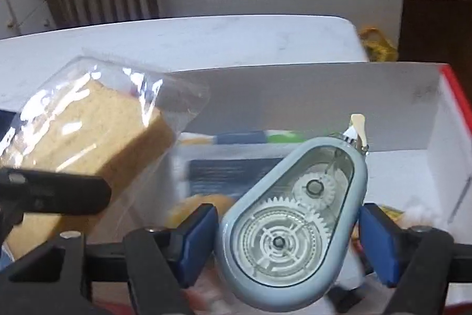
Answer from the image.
Prompt: Give me the depth of the box. Report lengths in cm.
Response: 28.4 cm.

Prompt: From the camera, how far is the pale blue correction tape dispenser? Report lengths in cm.
Response: 13.7 cm.

Prompt: What width must the gripper clear to close on the pale blue correction tape dispenser? Report lengths in cm.
Response: 4.2 cm.

